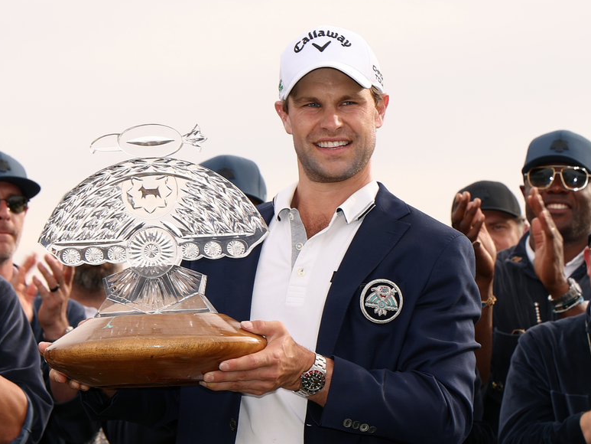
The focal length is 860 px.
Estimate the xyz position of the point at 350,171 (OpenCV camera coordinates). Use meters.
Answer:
(0.24, -0.22, 3.80)

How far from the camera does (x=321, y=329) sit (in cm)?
350

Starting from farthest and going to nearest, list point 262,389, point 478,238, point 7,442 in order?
point 478,238 → point 7,442 → point 262,389

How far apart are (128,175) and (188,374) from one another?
0.87 metres

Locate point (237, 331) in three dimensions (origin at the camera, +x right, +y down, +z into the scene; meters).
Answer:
(-0.21, 0.39, 3.10)

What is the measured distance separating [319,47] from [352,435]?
1.66 m

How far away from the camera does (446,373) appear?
3.43 meters

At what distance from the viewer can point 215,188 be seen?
11.5ft

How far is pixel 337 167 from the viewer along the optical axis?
12.5ft

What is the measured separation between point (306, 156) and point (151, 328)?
1166 millimetres

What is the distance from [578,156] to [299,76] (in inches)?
156

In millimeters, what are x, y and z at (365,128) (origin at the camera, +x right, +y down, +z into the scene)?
(310, -414, 3834)

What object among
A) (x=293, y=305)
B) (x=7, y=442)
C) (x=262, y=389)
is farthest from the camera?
(x=7, y=442)

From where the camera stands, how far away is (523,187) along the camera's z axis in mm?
7190

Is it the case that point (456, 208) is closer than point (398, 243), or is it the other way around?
point (398, 243)

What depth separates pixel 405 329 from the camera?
3534mm

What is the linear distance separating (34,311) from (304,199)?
3415mm

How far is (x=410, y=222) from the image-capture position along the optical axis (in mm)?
3751

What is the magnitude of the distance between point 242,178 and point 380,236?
422cm

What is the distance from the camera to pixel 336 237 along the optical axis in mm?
3794

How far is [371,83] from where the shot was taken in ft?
12.6

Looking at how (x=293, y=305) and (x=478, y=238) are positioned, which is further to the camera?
(x=478, y=238)

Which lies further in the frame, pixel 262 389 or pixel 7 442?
pixel 7 442
